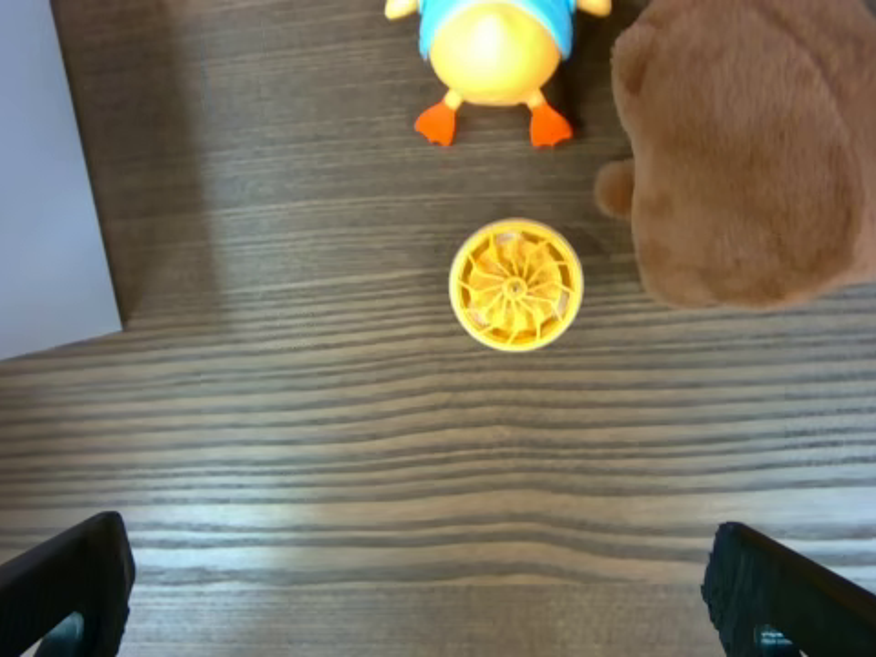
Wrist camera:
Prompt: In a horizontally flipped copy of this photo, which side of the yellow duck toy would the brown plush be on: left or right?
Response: left

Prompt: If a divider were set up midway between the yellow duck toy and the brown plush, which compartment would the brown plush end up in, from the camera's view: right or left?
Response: right

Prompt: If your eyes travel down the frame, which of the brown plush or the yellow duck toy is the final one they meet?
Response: the brown plush

